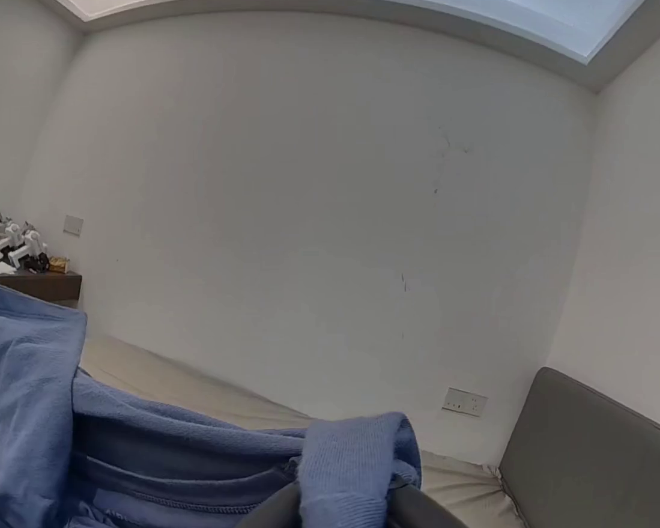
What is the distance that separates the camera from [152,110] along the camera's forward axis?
5.168 ft

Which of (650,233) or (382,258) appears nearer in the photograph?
(650,233)

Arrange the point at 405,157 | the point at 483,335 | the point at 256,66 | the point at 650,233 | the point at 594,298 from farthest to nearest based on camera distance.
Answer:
the point at 256,66, the point at 405,157, the point at 483,335, the point at 594,298, the point at 650,233

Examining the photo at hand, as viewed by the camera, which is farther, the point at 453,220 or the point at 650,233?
the point at 453,220

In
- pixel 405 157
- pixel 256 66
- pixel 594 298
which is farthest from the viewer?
pixel 256 66

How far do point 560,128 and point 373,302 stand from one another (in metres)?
1.183

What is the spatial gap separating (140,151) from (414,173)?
1357 millimetres

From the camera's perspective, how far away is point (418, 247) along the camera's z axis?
4.320ft

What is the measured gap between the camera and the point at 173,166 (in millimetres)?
1520

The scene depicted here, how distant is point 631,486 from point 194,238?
1753mm

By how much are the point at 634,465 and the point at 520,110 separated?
56.28 inches

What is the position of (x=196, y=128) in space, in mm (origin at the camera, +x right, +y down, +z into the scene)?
(-645, -671, 1517)

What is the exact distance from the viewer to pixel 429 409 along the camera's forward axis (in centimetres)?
125.6

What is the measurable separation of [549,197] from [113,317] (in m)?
2.129

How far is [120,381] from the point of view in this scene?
1.098 m

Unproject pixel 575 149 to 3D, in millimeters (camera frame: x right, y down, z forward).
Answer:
(1085, -569, 1239)

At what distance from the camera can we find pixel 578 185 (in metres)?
1.225

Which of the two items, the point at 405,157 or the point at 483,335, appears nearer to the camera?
the point at 483,335

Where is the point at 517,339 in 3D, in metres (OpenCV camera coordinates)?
(0.763, 0.287, 1.221)

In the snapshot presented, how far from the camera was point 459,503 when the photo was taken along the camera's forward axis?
0.873 meters

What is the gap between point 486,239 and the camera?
1.276m

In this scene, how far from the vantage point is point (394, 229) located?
133.8 cm

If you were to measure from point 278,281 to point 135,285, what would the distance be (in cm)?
75.4
